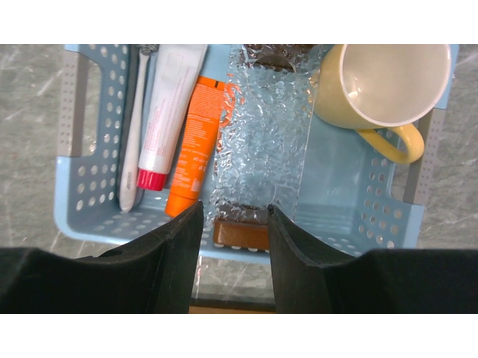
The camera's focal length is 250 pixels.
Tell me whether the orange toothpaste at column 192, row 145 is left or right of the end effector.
Left.
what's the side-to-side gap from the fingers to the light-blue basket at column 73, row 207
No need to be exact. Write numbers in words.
Thirteen centimetres left.
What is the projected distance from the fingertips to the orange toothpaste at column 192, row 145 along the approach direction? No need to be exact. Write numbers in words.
Ten centimetres.
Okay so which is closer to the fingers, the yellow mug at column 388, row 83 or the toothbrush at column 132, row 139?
The toothbrush.
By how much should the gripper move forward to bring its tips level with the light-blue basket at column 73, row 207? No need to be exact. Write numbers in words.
Three centimetres.
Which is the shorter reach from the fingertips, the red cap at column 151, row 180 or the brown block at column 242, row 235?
The brown block.
